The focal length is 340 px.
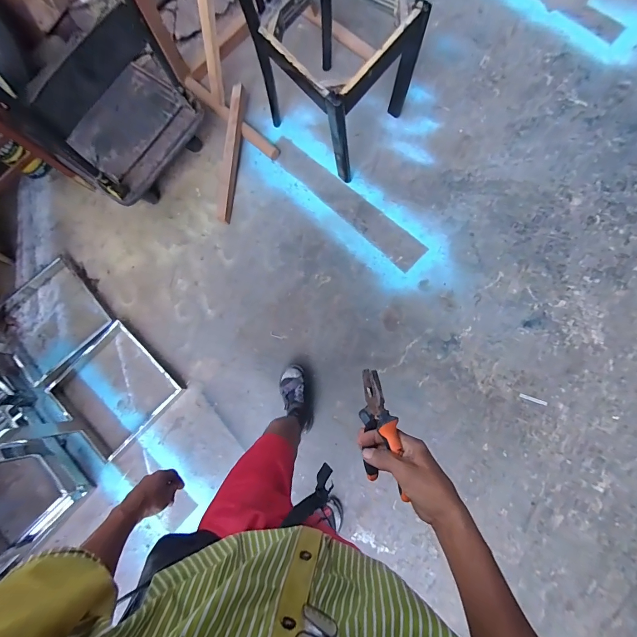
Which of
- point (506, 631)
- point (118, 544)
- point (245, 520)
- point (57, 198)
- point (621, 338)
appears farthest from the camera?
point (57, 198)

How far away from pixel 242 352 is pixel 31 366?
85.0cm

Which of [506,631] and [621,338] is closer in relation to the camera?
[506,631]

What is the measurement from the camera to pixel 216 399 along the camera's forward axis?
4.115 ft

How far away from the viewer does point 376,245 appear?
1.346 m

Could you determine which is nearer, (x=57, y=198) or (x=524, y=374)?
(x=524, y=374)

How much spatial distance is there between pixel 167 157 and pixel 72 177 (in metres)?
0.439

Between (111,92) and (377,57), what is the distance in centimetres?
97.6

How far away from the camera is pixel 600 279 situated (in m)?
1.236

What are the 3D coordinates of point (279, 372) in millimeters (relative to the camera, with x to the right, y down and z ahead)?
(-141, 198, 1257)

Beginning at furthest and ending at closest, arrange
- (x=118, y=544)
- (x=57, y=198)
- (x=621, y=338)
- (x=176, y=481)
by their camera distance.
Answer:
(x=57, y=198) → (x=621, y=338) → (x=176, y=481) → (x=118, y=544)

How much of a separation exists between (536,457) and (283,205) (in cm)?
129.8

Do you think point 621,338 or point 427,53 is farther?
point 427,53

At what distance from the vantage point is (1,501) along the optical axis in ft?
4.048

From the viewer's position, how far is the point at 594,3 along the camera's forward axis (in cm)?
139.0

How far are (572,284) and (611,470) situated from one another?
2.076ft

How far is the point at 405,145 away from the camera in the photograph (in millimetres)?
1422

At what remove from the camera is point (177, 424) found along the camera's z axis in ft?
4.115

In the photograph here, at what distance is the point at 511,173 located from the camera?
4.353 ft

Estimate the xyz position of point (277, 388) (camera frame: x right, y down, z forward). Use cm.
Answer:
(-14.9, 25.2, 124.7)

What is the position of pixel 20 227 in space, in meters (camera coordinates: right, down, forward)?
(-1.296, -0.397, 1.498)

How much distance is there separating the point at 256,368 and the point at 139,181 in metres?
0.792

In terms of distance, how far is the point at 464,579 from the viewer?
13.63 inches
